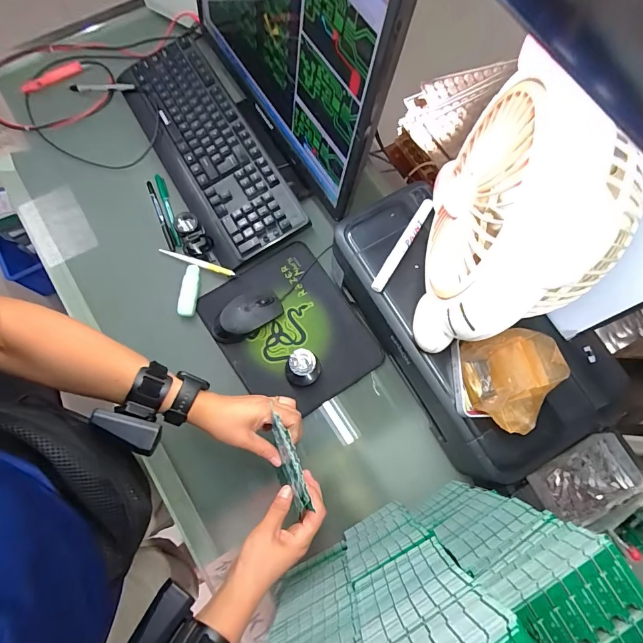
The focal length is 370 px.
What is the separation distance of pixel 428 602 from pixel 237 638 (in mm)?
219

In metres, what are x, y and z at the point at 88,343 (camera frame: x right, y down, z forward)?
(-0.234, 0.024, 0.377)

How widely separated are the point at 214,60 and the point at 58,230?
0.418 metres

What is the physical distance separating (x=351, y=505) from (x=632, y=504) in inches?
15.99

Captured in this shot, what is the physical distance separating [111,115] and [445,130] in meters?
0.973

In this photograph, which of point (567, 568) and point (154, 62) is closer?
point (567, 568)

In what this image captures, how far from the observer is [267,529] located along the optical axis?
39.5 centimetres

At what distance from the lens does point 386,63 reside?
0.388 m

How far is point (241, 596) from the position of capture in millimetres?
358

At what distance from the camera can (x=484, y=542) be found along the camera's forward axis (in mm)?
326

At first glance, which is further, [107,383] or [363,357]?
[363,357]

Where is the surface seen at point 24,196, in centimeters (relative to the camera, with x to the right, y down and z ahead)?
(-52.1, -21.6, 68.4)

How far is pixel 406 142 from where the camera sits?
49.68 inches

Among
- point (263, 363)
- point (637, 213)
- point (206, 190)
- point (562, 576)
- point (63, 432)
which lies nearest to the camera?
point (562, 576)

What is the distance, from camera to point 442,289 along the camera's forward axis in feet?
1.251

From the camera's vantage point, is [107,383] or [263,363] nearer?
[107,383]

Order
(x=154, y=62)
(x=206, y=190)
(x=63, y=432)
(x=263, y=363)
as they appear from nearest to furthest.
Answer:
1. (x=63, y=432)
2. (x=263, y=363)
3. (x=206, y=190)
4. (x=154, y=62)

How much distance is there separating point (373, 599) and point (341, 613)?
0.120ft

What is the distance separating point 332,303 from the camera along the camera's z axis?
2.055 ft

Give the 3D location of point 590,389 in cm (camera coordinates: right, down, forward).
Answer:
(33.4, 8.5, 45.1)

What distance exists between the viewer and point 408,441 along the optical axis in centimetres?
63.0

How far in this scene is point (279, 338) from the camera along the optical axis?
1.946 feet

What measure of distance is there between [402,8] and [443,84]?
1.165m
